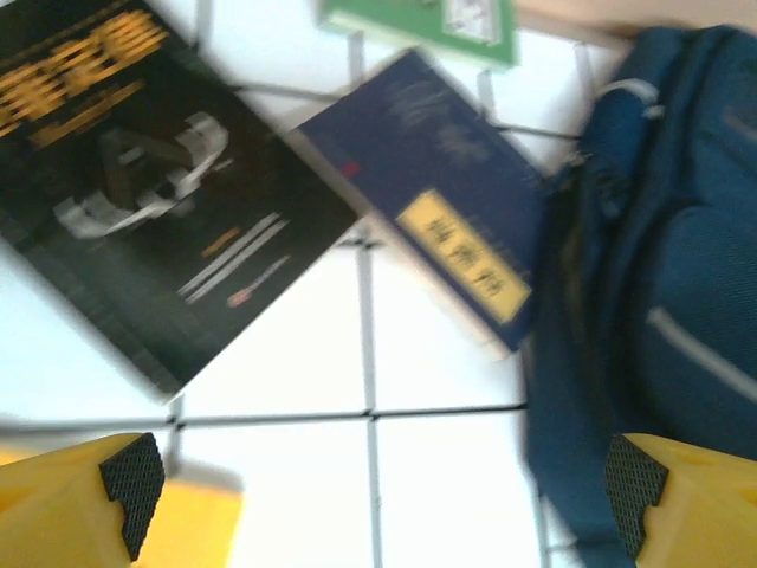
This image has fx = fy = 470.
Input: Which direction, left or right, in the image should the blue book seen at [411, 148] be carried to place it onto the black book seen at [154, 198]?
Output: Left
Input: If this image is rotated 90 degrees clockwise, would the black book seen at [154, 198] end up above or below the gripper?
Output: Above
